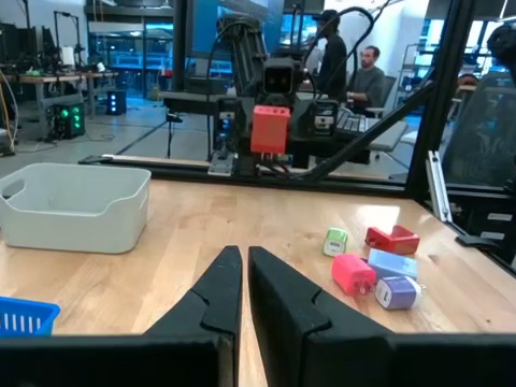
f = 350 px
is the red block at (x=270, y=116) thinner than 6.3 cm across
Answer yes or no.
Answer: yes
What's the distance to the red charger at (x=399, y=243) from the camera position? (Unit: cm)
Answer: The depth is 51.8 cm.
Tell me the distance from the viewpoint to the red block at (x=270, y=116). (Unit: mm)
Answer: That's 481 mm.
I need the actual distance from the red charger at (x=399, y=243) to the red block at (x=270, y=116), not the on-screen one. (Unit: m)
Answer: Best guess: 0.272 m.
